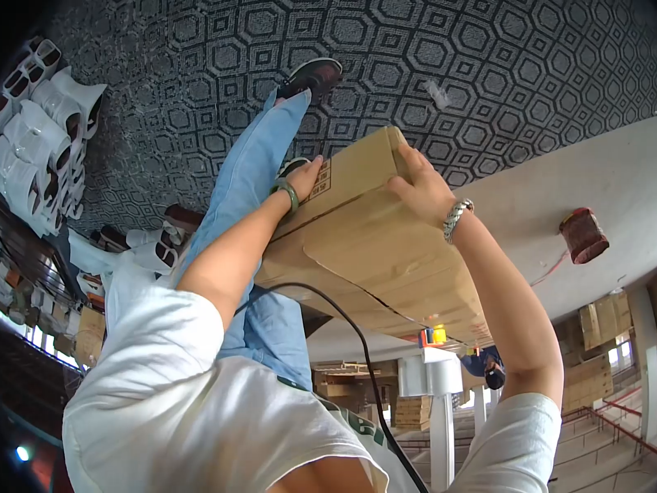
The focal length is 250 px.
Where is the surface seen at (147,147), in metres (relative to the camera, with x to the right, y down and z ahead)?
(-0.716, -0.382, 0.744)

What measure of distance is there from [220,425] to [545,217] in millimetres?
1821

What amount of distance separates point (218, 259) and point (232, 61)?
23.39 inches

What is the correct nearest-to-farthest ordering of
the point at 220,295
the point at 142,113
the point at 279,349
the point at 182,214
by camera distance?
the point at 220,295
the point at 279,349
the point at 142,113
the point at 182,214

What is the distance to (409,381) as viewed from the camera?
4692 mm

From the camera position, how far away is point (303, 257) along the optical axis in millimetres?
430

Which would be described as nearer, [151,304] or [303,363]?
[151,304]

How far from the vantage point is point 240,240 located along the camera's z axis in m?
0.34

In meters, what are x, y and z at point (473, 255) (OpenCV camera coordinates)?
(0.158, 0.010, 0.245)

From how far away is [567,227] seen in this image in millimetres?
950

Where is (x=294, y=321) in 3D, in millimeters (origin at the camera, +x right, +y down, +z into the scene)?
(-83, 181, 590)

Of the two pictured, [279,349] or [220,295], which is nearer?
[220,295]

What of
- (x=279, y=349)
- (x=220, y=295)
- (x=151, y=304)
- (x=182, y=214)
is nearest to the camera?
(x=151, y=304)

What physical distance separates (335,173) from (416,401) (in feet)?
21.30

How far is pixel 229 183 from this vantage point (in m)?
0.44

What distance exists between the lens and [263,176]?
50.4cm

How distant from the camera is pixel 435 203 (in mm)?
275

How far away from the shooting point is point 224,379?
0.18 meters

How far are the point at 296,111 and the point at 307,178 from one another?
0.26 m

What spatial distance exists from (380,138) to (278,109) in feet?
0.96

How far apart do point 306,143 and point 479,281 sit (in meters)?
0.72

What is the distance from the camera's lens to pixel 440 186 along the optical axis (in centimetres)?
28.3
